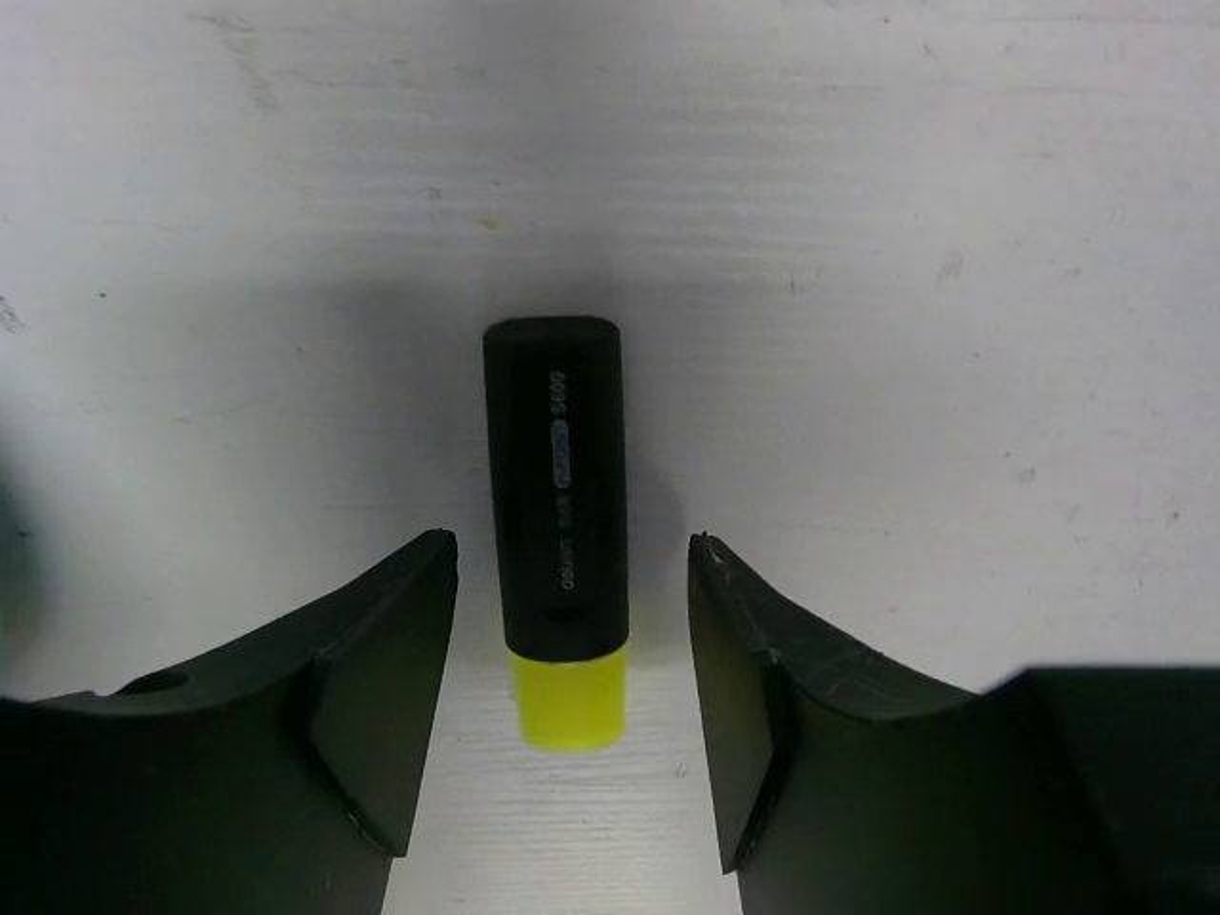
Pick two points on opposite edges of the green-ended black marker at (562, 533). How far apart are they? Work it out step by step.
True size: about 2.5 cm
Endpoints: (496, 537), (625, 531)
Apparent size = sqrt((625 - 496)^2 + (537 - 531)^2) = 129 px
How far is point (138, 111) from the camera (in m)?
0.113
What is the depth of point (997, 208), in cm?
12.7
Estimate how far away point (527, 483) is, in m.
0.137
